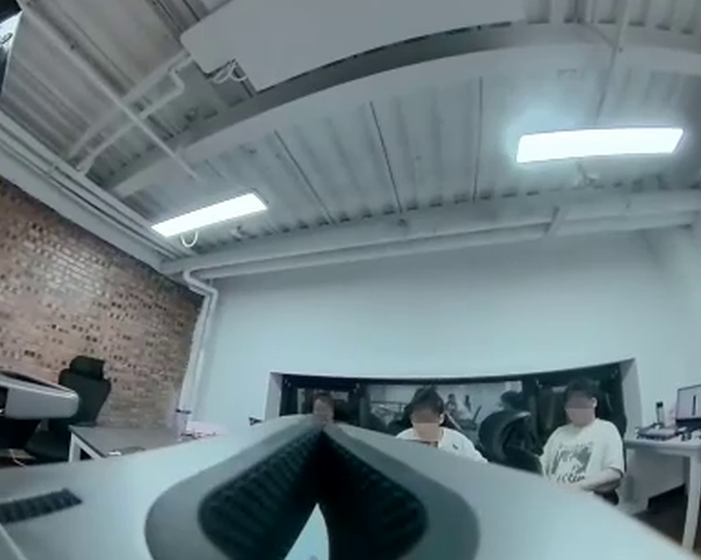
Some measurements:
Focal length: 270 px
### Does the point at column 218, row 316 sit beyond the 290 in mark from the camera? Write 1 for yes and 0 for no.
0

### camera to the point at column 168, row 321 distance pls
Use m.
2.716 m from the camera.

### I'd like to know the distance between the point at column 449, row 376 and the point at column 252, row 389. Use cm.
I'd say 188.9 cm.

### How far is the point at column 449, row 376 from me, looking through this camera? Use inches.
87.9 in from the camera.

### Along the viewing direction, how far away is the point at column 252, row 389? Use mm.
That's 2598 mm.

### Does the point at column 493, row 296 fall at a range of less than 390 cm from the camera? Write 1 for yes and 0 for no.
1

